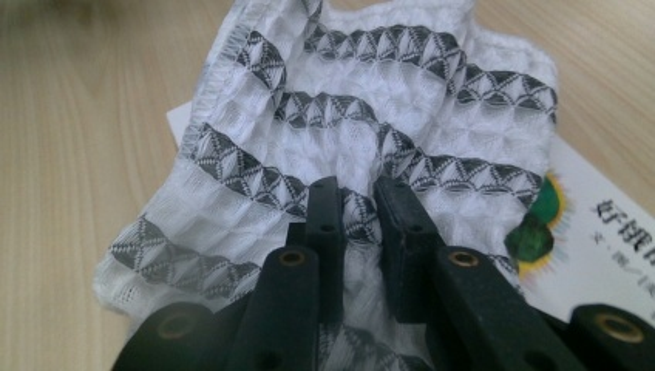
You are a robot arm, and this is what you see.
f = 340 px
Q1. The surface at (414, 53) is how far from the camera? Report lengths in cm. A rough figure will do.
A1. Approximately 11cm.

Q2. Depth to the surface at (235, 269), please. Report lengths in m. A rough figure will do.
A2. It's 0.09m away.

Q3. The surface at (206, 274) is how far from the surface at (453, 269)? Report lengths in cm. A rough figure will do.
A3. Estimated: 6cm.

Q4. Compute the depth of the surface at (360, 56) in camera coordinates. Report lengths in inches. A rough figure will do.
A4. Depth: 5in.

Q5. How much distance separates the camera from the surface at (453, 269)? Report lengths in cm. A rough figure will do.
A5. I'd say 6cm.

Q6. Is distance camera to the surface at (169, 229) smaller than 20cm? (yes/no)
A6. Yes.

